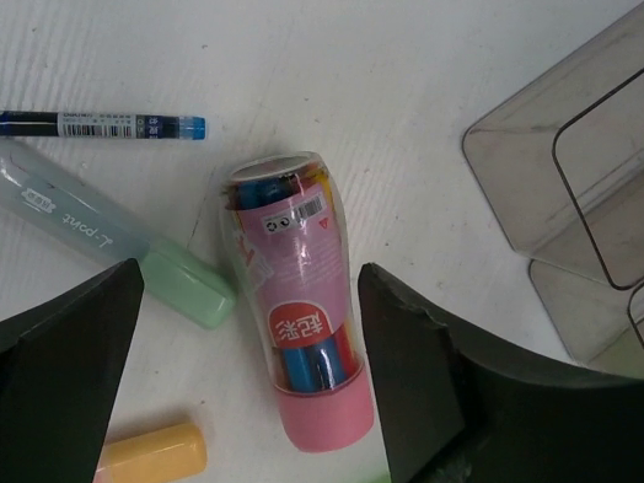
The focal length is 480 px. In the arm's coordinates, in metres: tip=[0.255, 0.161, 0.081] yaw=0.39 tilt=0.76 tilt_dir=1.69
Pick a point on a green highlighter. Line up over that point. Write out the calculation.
Green highlighter: at (37, 189)
Spot straight below the gripper: (227, 244)
Error right in the picture ≈ -0.071 m
Error up in the picture ≈ 0.021 m
Picture right, in the arm's axes = (cos(yaw), sin(yaw)) = (cos(0.39), sin(0.39)) = (0.925, 0.380)
Picture up, in the arm's axes = (-sin(yaw), cos(yaw)) = (-0.380, 0.925)
Move = error right × picture right + error up × picture up = -0.071 × (0.925, 0.380) + 0.021 × (-0.380, 0.925) = (-0.074, -0.008) m
Target = tip + move = (0.255, 0.161) + (-0.074, -0.008) = (0.181, 0.153) m
Distance to move = √((-0.074)² + (-0.008)²) = 0.074 m
Lined up to begin with (within 0.02 m)? 0.074 ≥ 0.02, so no
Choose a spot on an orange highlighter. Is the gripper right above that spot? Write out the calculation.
Orange highlighter: at (135, 463)
Spot straight below the gripper: (227, 244)
Error right in the picture ≈ -0.039 m
Error up in the picture ≈ -0.100 m
Picture right, in the arm's axes = (cos(yaw), sin(yaw)) = (cos(0.39), sin(0.39)) = (0.925, 0.380)
Picture up, in the arm's axes = (-sin(yaw), cos(yaw)) = (-0.380, 0.925)
Move = error right × picture right + error up × picture up = -0.039 × (0.925, 0.380) + (-0.100) × (-0.380, 0.925) = (0.002, -0.107) m
Target = tip + move = (0.255, 0.161) + (0.002, -0.107) = (0.257, 0.054) m
Distance to move = √(0.002² + (-0.107)²) = 0.107 m
Lined up (within 0.02 m)? 0.107 ≥ 0.02, so no
